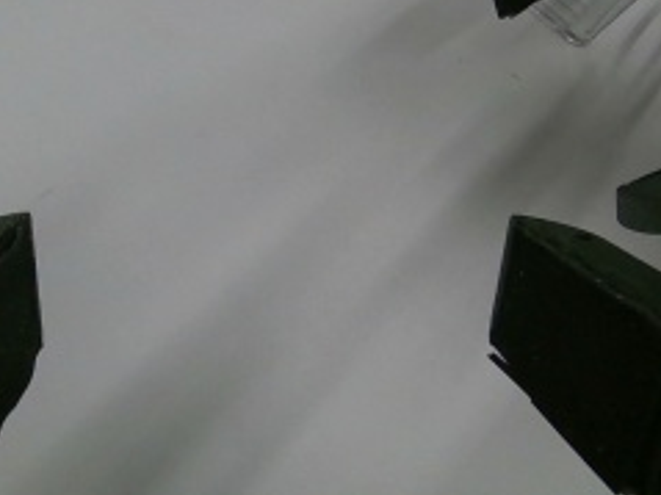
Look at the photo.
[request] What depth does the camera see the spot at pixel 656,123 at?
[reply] Somewhere near 0.298 metres.
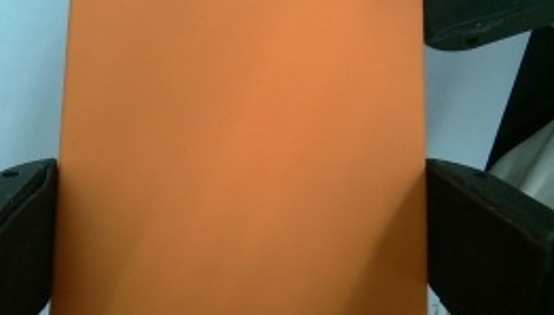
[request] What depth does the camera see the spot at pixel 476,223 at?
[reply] Somewhere near 0.078 metres.
